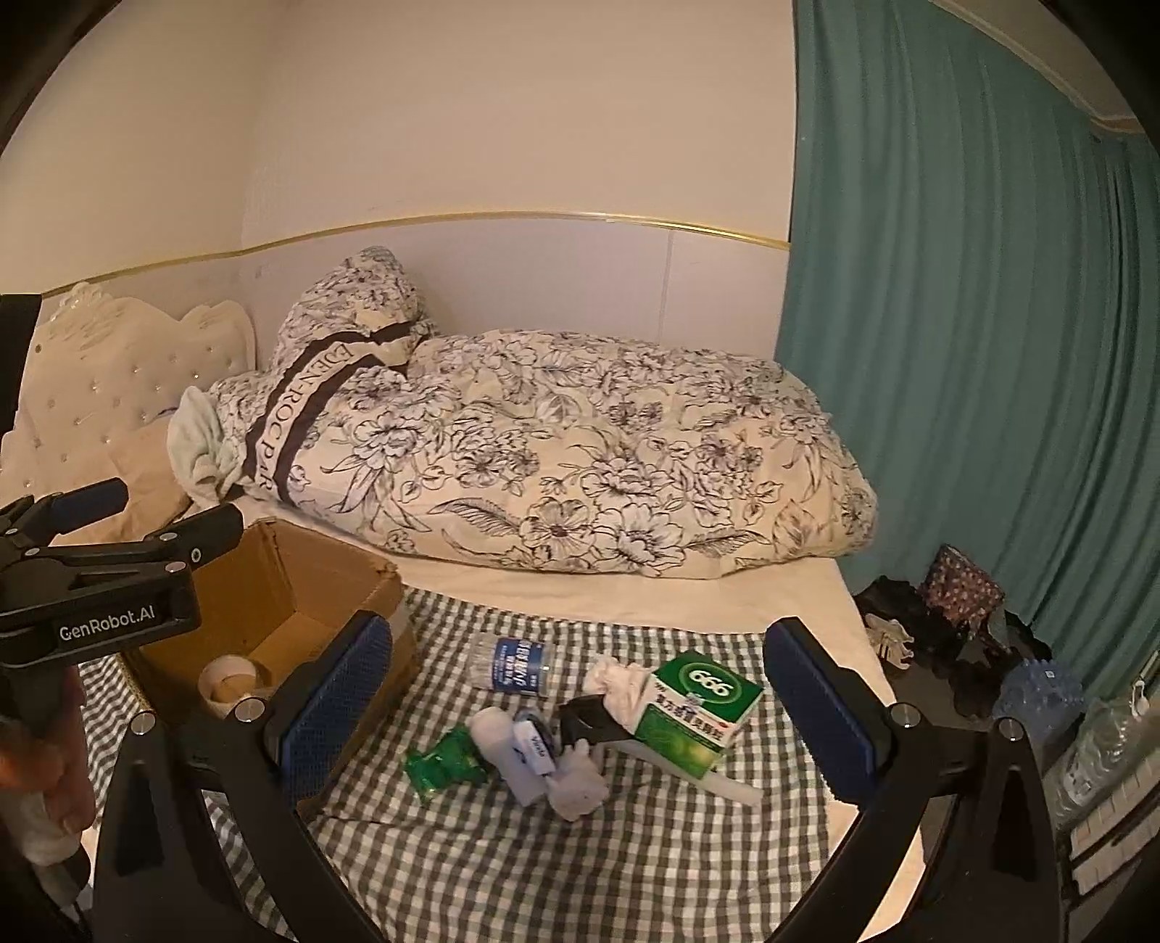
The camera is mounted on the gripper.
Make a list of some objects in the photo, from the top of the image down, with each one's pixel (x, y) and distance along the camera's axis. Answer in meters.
floral duvet: [539, 450], 0.675 m
cardboard box: [277, 600], 0.476 m
clear plastic bottle: [497, 664], 0.432 m
tape roll: [225, 680], 0.375 m
crumpled white tissue: [621, 686], 0.385 m
green medicine box: [693, 707], 0.340 m
black plastic object: [586, 717], 0.392 m
white plastic bottle: [491, 729], 0.360 m
green plastic packaging: [454, 759], 0.342 m

